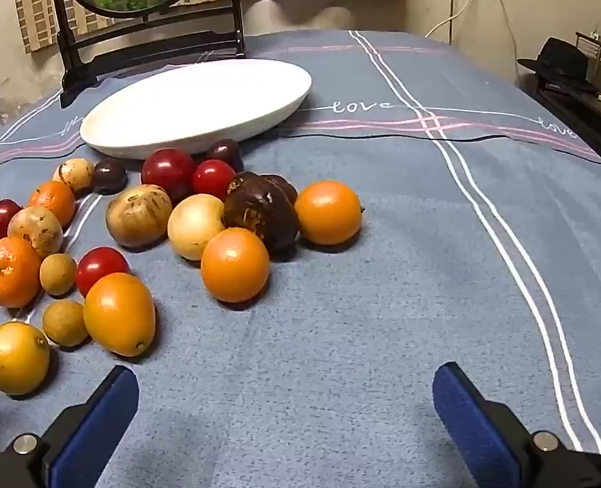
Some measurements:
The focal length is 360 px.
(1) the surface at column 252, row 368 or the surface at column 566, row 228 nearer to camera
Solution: The surface at column 252, row 368, I think.
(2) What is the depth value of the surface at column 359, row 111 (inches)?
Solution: That's 14 inches.
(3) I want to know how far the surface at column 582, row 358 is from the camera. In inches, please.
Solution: It's about 5 inches away.
